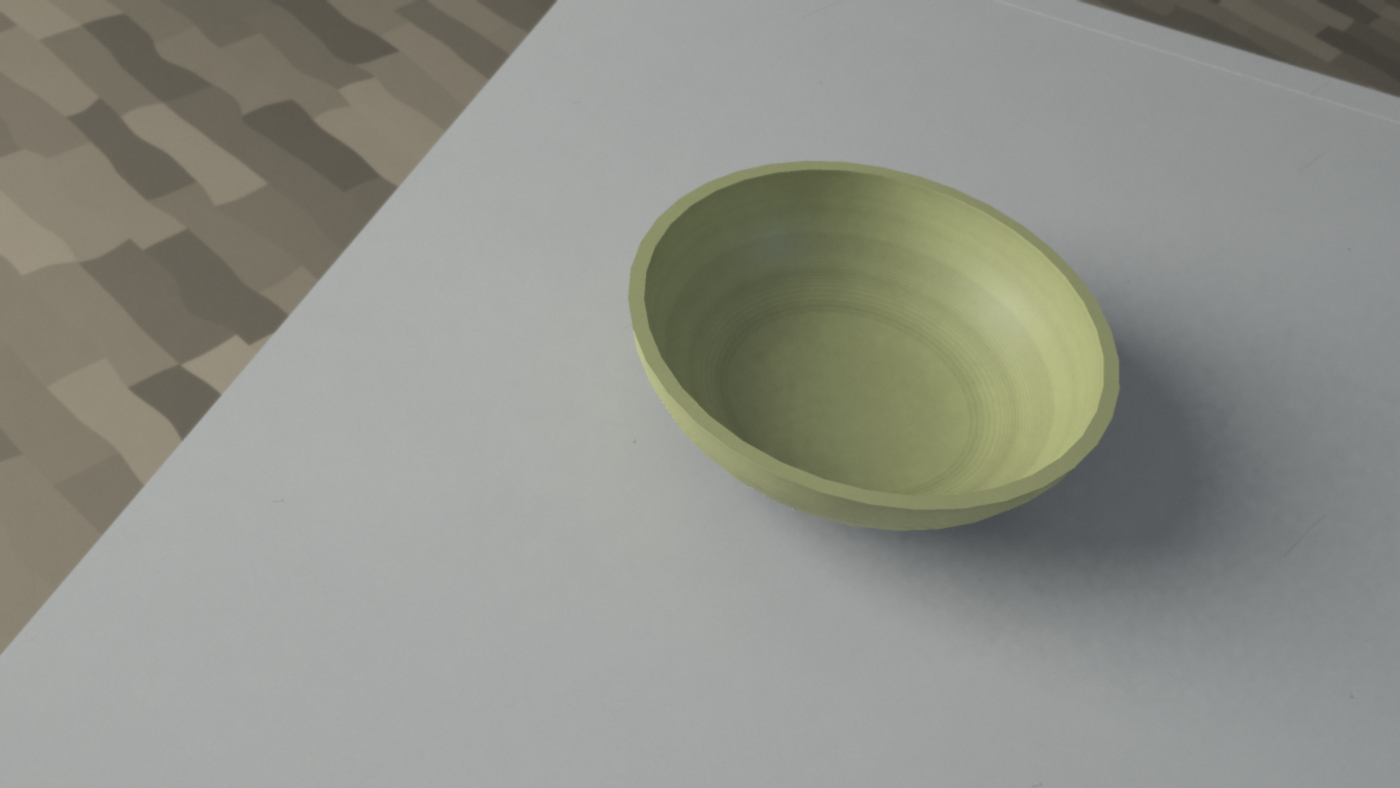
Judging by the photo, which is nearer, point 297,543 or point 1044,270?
point 297,543

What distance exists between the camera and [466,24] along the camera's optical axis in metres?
1.272

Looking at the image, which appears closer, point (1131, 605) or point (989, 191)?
point (1131, 605)

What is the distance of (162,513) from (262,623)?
0.098 ft

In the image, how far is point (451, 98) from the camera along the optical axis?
1.190 metres

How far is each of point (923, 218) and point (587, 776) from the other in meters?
0.142

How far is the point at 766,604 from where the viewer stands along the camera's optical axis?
0.248 meters

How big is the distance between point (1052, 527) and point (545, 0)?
114.3cm

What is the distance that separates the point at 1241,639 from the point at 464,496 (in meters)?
0.146

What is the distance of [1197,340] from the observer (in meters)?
0.316

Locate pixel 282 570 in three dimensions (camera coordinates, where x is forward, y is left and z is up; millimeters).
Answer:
(238, 72, -30)

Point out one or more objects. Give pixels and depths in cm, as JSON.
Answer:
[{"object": "bowl", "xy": [870, 344], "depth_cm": 29.3}]

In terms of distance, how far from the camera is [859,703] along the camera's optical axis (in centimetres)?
23.6

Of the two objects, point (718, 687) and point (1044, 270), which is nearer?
point (718, 687)

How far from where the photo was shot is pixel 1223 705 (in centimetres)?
24.7

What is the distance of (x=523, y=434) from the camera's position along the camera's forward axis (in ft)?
0.876

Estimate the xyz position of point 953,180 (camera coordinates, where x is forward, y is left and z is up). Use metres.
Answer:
(0.345, -0.063, 0.053)

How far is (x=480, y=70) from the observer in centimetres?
122.5
